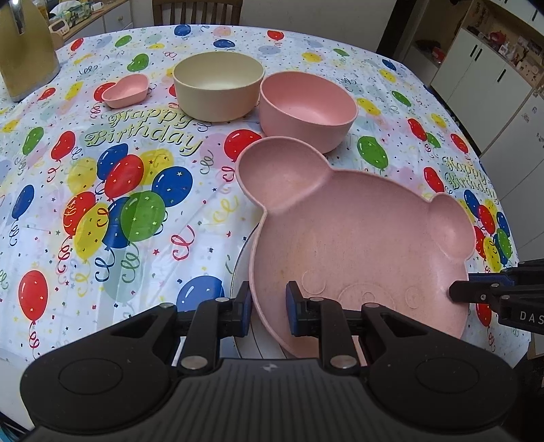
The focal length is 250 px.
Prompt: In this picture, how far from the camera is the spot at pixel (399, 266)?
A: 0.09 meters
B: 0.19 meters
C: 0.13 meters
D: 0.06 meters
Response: B

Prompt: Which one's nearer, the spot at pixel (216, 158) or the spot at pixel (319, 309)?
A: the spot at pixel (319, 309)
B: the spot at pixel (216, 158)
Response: A

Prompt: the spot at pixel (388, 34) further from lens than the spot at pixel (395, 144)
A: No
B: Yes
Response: B

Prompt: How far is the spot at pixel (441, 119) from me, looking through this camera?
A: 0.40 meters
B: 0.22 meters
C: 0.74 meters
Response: A

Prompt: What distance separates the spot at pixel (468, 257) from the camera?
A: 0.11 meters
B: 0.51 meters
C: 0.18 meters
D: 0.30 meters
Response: C

